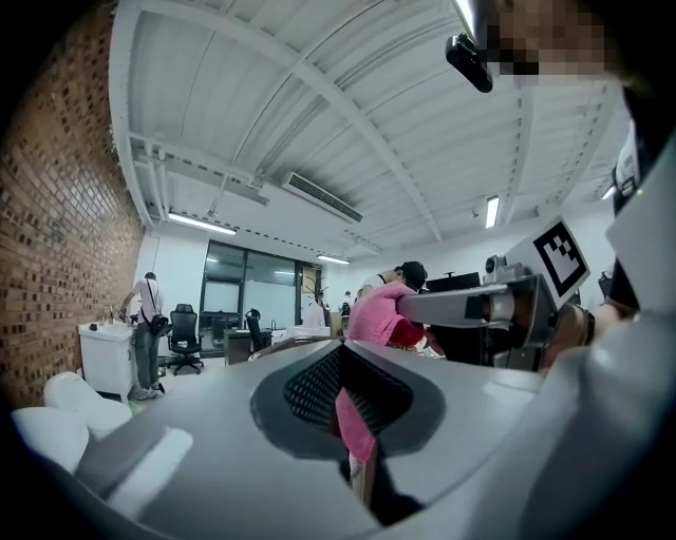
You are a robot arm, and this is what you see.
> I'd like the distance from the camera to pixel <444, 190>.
Roughly 2.68m.
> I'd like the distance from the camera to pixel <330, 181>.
Roughly 2.48m.
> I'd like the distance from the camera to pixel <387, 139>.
Roughly 1.85m.
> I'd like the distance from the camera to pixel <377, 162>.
Roughly 2.19m.
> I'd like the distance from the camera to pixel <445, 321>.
Roughly 0.11m.
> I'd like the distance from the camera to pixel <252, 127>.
Roughly 1.51m.
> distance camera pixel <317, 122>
Roughly 1.60m.
